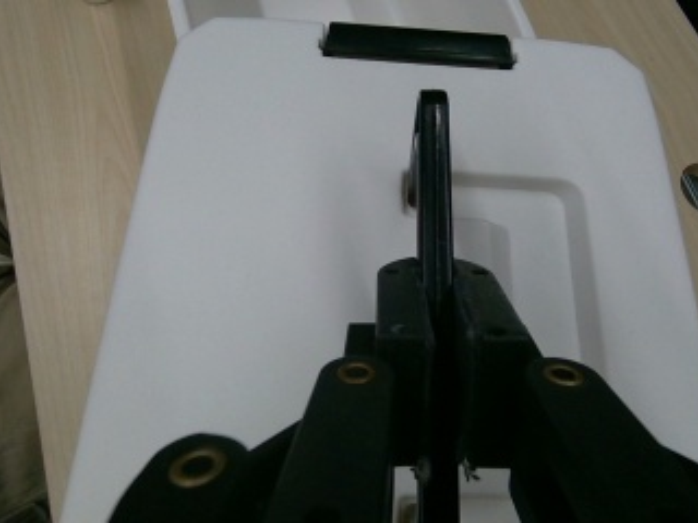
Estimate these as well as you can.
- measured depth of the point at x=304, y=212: 14.5 centimetres
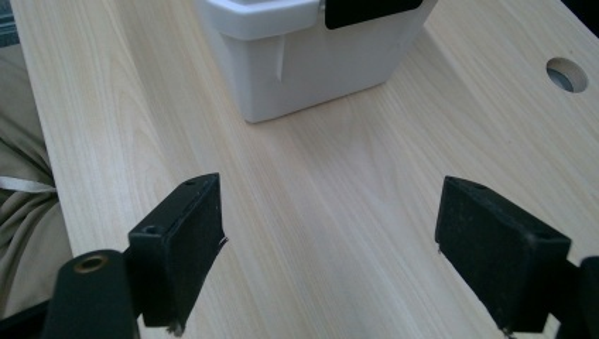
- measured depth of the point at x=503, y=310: 7.2 centimetres
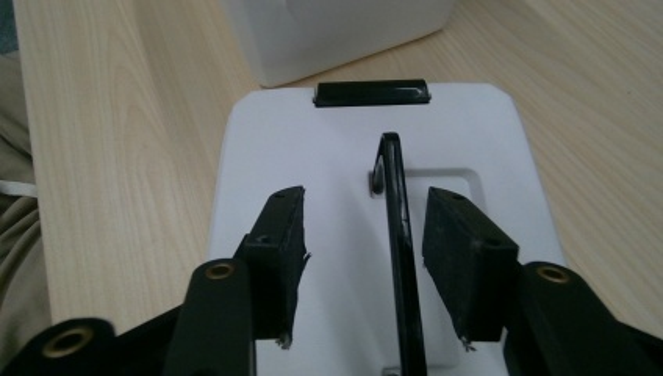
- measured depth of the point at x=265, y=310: 7.7 centimetres
